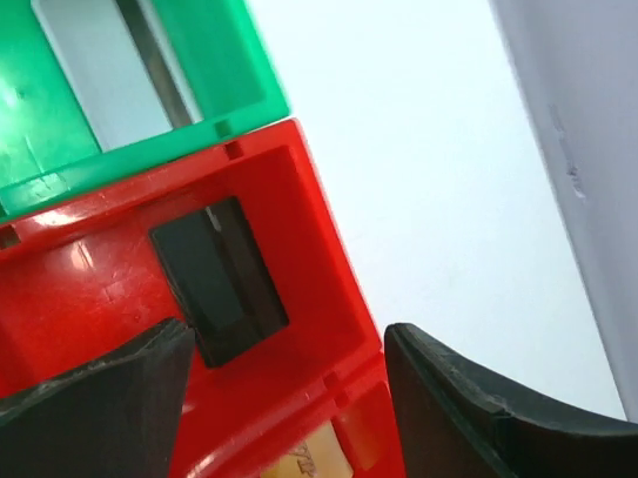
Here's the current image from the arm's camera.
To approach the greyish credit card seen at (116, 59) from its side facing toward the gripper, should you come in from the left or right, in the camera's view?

Right.

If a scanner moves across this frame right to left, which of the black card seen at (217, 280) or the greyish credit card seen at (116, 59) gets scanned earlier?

The black card.

